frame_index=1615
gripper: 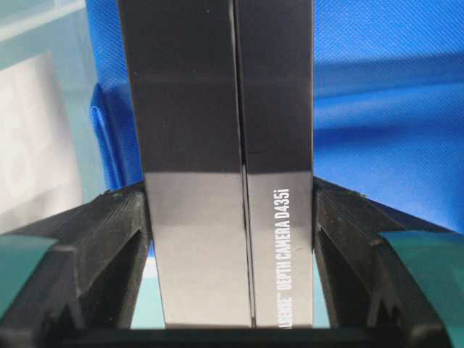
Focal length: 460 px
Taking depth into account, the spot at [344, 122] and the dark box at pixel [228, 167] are 11.2 centimetres apart.
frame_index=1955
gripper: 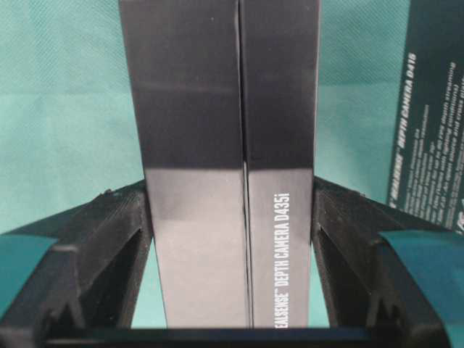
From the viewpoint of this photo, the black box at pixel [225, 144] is 14.1 centimetres away.
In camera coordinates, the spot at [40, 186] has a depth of 25.3 centimetres.
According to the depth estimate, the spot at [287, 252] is 15.4 centimetres from the camera.
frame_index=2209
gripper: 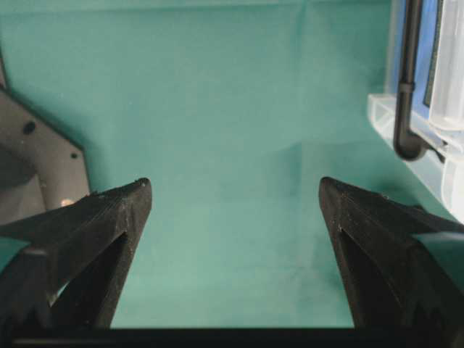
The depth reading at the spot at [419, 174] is 29.2 centimetres.
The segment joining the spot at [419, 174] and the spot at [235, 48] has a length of 16.4 centimetres.
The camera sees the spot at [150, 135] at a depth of 38.3 centimetres.
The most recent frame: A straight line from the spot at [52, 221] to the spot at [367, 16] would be 30.7 centimetres long.
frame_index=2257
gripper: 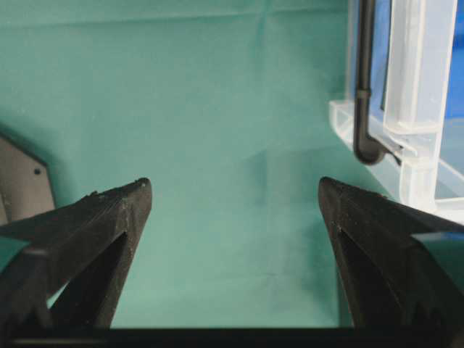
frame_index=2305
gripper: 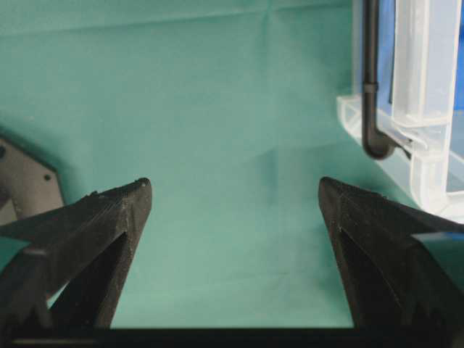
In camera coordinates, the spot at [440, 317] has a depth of 8.8 centimetres.
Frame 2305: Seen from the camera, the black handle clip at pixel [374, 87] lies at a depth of 27.8 centimetres.
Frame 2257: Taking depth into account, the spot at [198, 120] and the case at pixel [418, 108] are 18.9 centimetres apart.
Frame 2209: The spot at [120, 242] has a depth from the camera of 14.2 centimetres.
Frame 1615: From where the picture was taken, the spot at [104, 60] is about 20.8 centimetres away.
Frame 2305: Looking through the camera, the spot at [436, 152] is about 23.6 centimetres away.
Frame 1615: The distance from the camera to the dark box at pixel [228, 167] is 14.3 centimetres.
